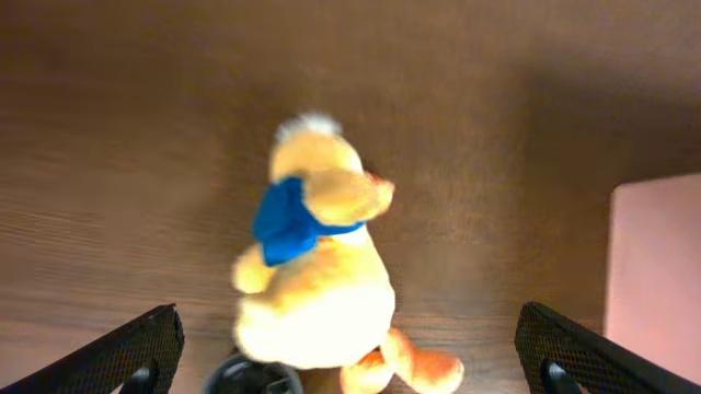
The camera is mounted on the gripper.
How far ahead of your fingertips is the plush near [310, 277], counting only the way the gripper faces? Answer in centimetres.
Along the gripper's pointing direction, the plush near [310, 277] lies ahead of the fingertips by 5.6 cm.
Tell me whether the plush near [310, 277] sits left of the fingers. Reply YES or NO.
YES
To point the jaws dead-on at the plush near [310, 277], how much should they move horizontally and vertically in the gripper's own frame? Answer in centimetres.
Aligning the claw with the plush near [310, 277] in the gripper's own frame takes 1.8 cm left and 2.9 cm down.
